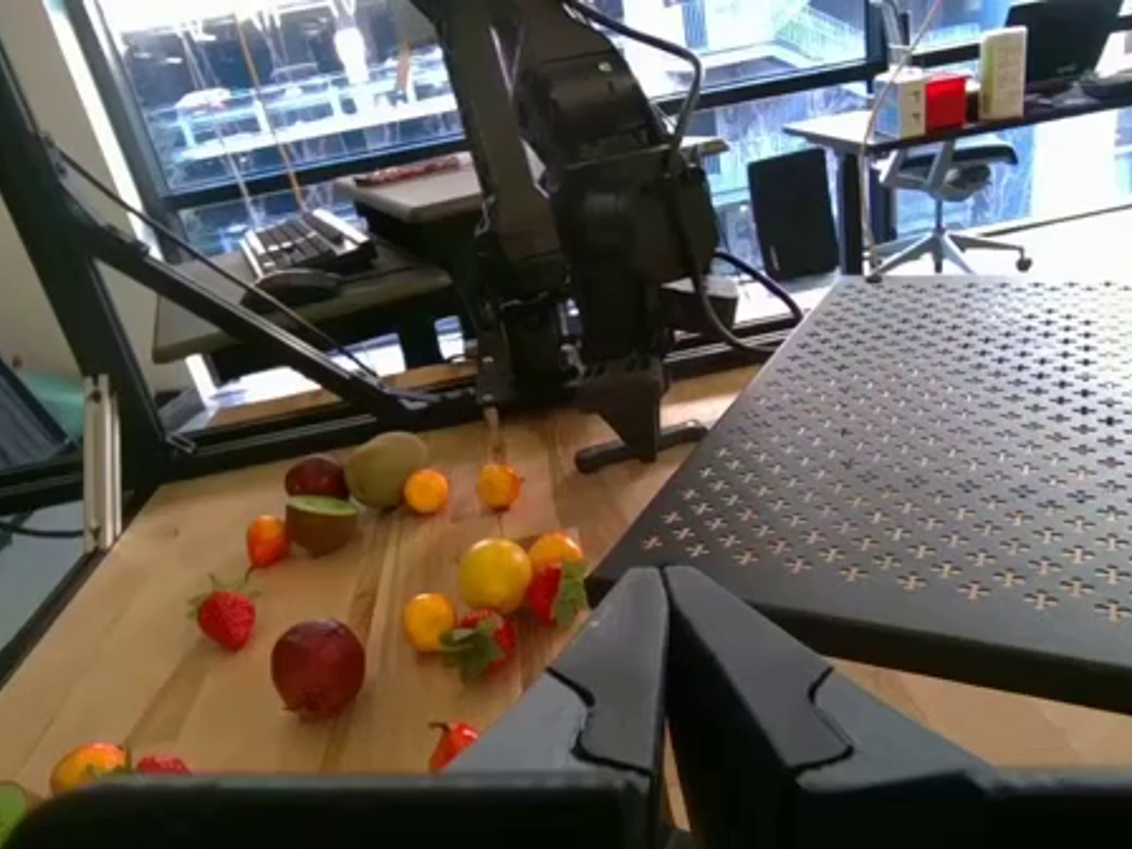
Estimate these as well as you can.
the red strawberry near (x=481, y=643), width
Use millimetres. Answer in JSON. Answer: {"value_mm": 34}
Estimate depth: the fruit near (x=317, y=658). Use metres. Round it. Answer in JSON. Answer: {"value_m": 0.41}
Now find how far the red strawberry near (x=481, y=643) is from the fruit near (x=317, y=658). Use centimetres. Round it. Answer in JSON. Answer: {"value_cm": 8}
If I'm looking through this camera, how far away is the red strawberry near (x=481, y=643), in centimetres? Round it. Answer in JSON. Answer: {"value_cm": 42}
